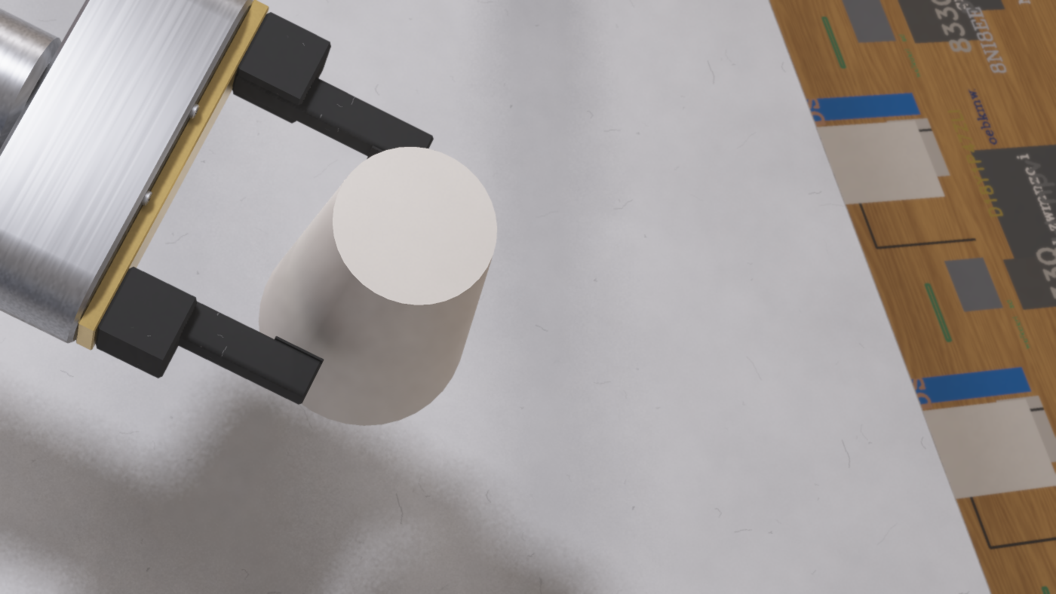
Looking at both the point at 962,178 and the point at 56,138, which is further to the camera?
the point at 962,178

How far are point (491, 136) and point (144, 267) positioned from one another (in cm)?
18.5

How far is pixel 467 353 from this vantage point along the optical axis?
1.047m

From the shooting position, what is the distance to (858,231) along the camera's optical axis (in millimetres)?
1998

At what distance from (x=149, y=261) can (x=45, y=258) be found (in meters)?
0.288

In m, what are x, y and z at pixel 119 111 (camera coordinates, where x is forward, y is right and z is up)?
(0.759, -0.131, 0.060)

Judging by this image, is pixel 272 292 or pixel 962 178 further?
pixel 962 178

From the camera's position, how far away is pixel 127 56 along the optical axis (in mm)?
765

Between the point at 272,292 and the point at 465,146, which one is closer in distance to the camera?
the point at 272,292

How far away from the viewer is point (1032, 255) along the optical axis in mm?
2037

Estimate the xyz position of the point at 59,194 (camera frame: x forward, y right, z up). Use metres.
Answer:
(0.747, -0.148, 0.032)

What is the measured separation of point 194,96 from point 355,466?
0.904 feet

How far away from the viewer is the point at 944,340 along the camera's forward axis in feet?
6.439

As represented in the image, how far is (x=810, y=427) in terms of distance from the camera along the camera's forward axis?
3.532 ft

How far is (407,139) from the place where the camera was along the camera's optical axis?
2.594 ft

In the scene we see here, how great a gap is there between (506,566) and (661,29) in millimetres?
316

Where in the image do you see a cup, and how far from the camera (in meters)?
(385, 285), 0.722 meters

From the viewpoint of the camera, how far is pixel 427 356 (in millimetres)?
771
